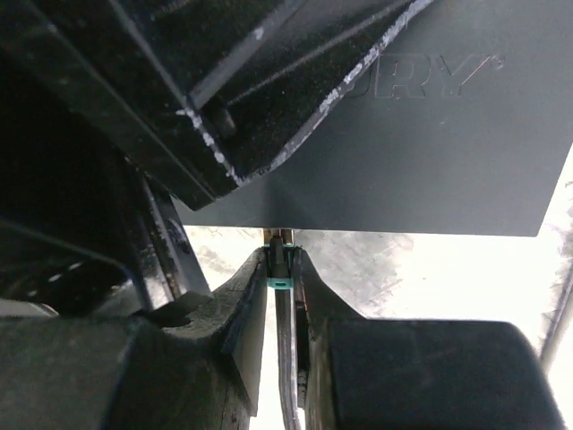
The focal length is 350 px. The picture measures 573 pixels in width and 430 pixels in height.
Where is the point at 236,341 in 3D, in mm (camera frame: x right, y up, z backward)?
(-11, -25, -69)

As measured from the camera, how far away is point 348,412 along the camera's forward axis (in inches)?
1.15

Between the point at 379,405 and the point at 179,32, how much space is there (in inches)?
1.87

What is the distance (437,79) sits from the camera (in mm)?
93

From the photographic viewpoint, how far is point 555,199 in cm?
13.3

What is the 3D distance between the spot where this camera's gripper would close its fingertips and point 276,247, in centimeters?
1.4

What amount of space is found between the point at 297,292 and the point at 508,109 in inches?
3.00

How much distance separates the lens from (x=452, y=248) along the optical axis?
14.8 centimetres

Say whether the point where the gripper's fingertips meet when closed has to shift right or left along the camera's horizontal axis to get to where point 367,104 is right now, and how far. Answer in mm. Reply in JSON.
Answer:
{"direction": "right", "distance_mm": 26}

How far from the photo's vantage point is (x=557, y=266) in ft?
0.48

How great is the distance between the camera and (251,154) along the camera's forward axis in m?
0.06

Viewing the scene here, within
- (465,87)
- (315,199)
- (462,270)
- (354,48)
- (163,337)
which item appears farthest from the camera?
(462,270)

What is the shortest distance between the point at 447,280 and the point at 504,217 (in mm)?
53

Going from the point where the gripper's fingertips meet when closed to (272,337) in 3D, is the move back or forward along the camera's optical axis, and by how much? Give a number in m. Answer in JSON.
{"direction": "forward", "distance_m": 0.037}

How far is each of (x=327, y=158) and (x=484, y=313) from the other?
0.12 metres

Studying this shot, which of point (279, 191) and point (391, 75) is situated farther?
point (279, 191)

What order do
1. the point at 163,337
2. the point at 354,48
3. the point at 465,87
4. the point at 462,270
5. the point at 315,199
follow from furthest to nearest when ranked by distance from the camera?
the point at 462,270 > the point at 315,199 > the point at 465,87 > the point at 354,48 > the point at 163,337

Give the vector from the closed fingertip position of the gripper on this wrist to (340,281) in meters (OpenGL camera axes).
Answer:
(0.027, -0.013, -0.014)

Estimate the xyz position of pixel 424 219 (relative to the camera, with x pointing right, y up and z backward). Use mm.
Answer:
(43, -2, -115)

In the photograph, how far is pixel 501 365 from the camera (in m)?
0.03

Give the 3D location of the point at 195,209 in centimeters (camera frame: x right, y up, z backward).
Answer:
(-1.7, 0.1, -6.3)

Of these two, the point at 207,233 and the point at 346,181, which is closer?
the point at 346,181

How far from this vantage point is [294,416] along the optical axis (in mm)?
183

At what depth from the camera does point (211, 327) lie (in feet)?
0.23

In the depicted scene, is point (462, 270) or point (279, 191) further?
point (462, 270)

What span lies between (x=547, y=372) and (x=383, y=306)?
96 millimetres

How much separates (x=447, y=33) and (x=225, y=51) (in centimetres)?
6.9
